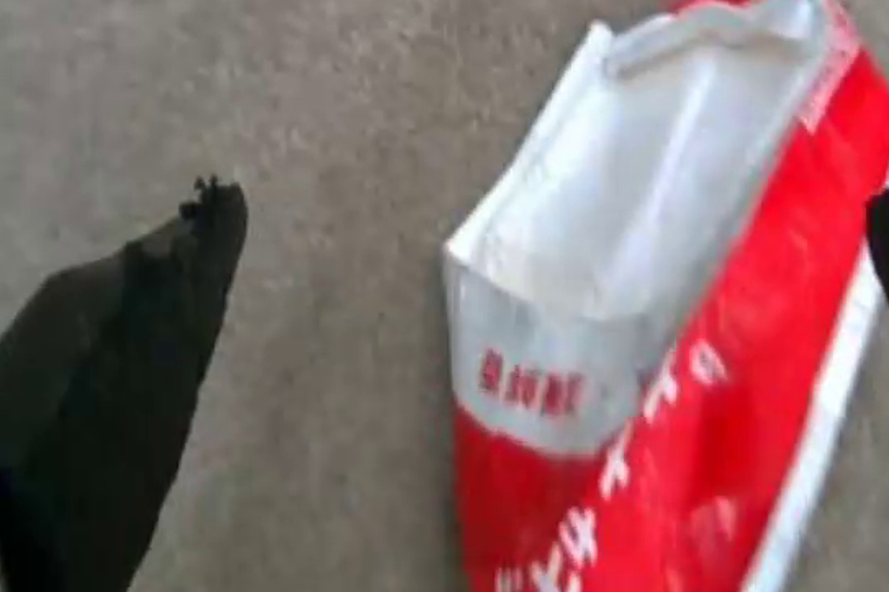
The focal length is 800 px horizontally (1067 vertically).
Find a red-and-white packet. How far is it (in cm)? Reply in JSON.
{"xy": [672, 334], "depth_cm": 18.0}
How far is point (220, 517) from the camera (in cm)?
17.0
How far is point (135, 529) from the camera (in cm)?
9.5
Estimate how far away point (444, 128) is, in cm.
20.2
